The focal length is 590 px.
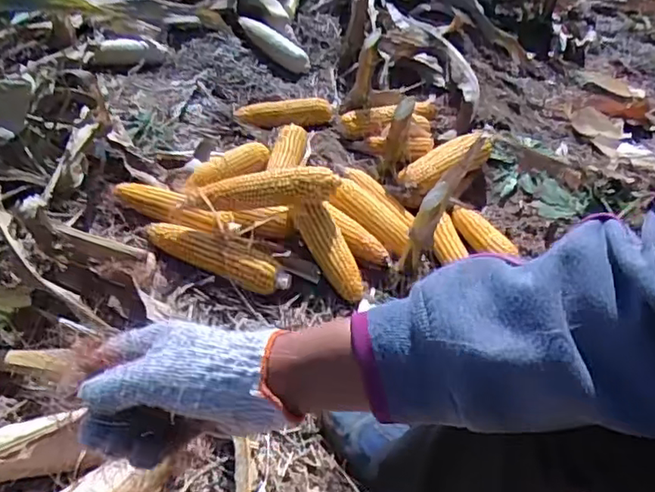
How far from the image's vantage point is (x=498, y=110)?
4.466 feet

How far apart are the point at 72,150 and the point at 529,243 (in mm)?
774

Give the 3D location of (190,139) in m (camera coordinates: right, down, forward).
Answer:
(-0.282, -0.219, 1.227)

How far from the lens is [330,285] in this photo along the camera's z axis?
0.938 metres

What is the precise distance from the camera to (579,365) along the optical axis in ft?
0.952

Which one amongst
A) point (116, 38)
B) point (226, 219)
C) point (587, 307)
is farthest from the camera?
point (116, 38)

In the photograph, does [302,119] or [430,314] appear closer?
[430,314]

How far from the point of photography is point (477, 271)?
33.7 centimetres

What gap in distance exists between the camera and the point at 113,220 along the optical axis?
3.338 feet

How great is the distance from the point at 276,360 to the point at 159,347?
71 millimetres

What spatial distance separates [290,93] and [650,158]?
0.889 m

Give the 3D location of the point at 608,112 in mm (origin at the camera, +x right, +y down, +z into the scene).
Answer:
(741, -352, 1568)

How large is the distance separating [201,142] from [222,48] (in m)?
0.393

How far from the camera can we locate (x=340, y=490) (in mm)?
716

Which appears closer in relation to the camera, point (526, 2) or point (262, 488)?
point (262, 488)

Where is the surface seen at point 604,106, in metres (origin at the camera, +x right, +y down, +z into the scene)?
(0.745, -0.375, 1.598)

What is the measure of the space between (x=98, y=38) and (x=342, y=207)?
2.622ft

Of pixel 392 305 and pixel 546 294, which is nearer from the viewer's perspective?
pixel 546 294

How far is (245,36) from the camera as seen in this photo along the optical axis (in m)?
1.522

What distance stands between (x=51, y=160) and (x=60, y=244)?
0.863ft

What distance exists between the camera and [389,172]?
114.5 cm

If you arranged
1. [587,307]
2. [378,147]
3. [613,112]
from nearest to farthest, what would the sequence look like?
1. [587,307]
2. [378,147]
3. [613,112]

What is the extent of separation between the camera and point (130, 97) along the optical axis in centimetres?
129.5
